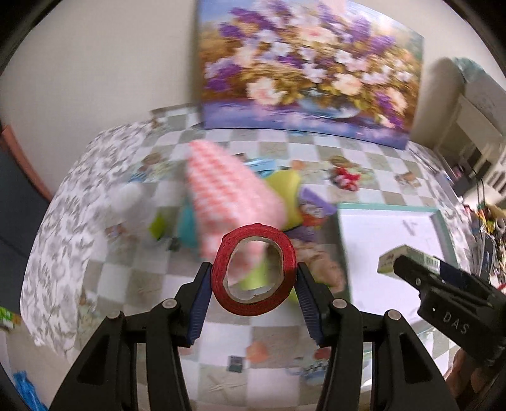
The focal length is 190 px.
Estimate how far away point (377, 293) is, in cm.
23.8
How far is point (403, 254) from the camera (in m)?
0.134
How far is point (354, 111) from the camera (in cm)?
38.7
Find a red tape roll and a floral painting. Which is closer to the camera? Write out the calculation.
Red tape roll: at (253, 307), depth ≈ 10.7 cm
Floral painting: at (338, 67), depth ≈ 32.0 cm
Comparison: 10.7 < 32.0
Closer to the camera: red tape roll
